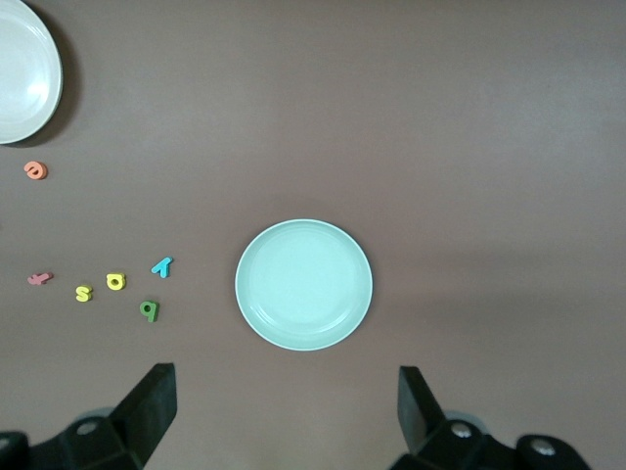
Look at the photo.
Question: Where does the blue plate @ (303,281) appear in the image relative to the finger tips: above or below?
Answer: The blue plate @ (303,281) appears above the finger tips in the image.

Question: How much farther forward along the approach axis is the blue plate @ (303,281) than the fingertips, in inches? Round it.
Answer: 16 inches or so.

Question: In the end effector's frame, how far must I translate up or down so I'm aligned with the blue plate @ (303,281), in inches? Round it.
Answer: It's 2 inches down.

